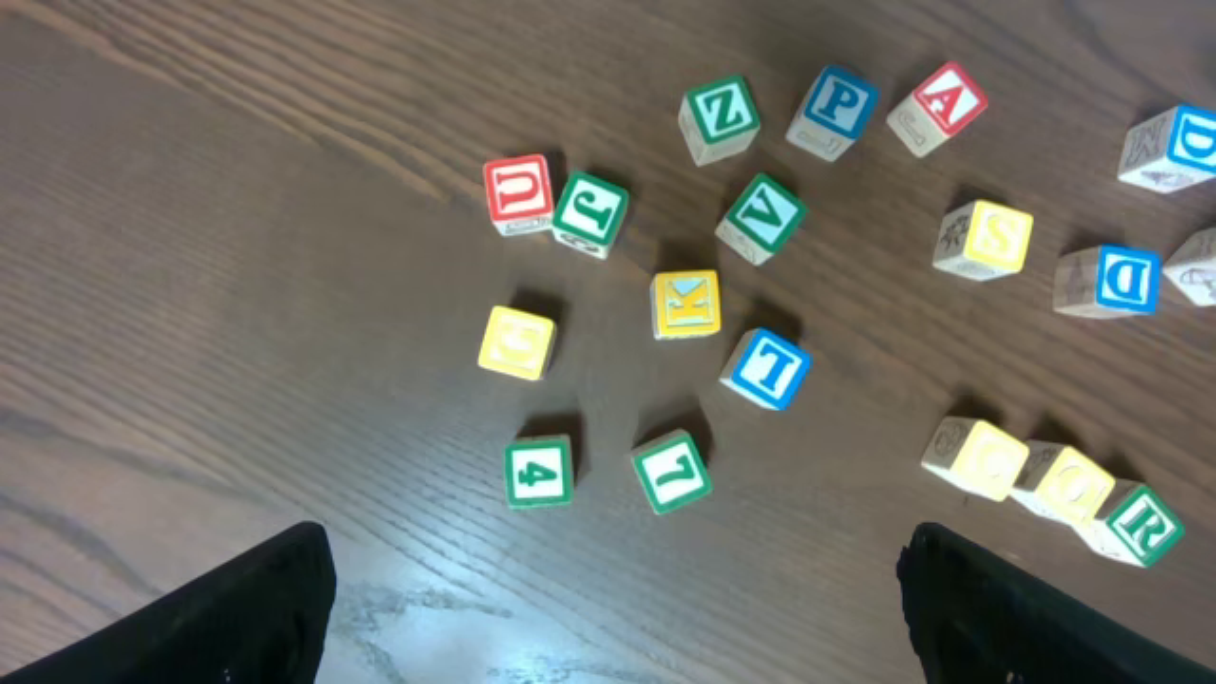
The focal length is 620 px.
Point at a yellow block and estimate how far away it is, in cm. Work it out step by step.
Position in the image: (517, 341)
Edge pixels: (484, 334), (548, 352)
Apparent span = sqrt((548 - 484)^2 + (352 - 334)^2) = 66 px
Physical span ≈ 3.2 cm
Depth = focal length * physical span / apparent span = 620 * 3.2 / 66 = 30.1 cm
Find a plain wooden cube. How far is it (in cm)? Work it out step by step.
Position in the image: (973, 456)
Edge pixels: (959, 487), (991, 425)
Apparent span = sqrt((991 - 959)^2 + (487 - 425)^2) = 70 px
Physical span ≈ 3.4 cm
Depth = focal length * physical span / apparent span = 620 * 3.4 / 70 = 30.1 cm
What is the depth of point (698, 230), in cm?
33.0
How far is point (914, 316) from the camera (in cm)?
32.8
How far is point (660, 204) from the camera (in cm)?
33.0
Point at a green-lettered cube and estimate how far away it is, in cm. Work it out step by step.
Position in the image: (538, 458)
Edge pixels: (539, 437), (539, 506)
Apparent span = 506 - 437 = 69 px
Physical span ≈ 3.2 cm
Depth = focal length * physical span / apparent span = 620 * 3.2 / 69 = 28.8 cm
